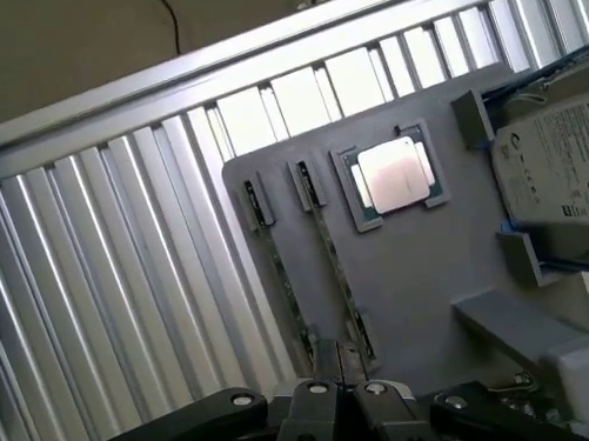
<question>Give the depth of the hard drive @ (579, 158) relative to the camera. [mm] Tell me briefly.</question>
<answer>I'd say 215 mm.</answer>
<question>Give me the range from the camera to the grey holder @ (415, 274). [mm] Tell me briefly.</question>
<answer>It's 313 mm away.</answer>
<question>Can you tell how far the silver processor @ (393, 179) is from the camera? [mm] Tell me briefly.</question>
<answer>Approximately 297 mm.</answer>
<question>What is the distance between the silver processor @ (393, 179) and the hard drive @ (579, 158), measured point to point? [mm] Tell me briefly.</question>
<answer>~108 mm</answer>
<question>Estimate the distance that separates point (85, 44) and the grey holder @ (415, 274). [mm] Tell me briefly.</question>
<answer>It's about 1153 mm.</answer>
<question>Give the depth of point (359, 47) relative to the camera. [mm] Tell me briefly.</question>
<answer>About 317 mm.</answer>
